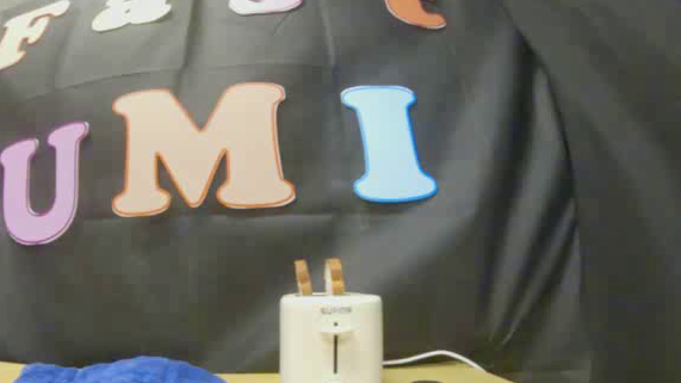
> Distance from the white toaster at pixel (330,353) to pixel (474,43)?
0.906 metres.
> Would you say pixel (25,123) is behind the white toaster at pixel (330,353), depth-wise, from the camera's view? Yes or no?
Yes.
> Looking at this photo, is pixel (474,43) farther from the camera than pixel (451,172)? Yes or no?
Yes.
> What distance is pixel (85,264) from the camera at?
0.650 metres.
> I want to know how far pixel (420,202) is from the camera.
0.744 metres.
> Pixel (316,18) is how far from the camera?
0.943 metres.
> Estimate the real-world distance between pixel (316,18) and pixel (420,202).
0.616 metres.
